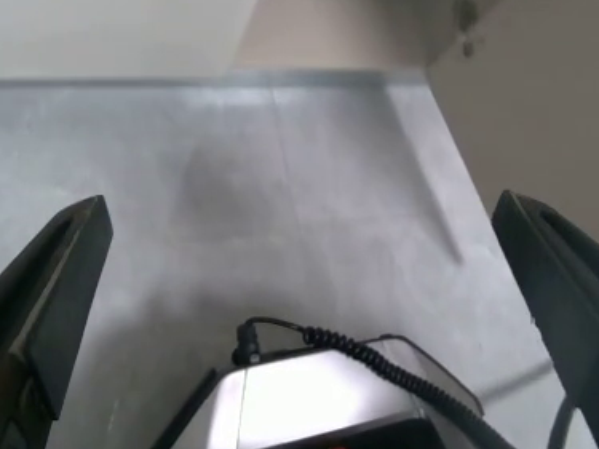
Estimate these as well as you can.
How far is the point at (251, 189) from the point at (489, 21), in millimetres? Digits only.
451
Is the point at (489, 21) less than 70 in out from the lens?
yes
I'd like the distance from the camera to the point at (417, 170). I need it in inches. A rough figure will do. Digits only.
41
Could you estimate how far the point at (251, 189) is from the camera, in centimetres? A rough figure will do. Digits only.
89
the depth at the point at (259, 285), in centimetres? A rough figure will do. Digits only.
85
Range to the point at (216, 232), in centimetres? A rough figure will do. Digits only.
85
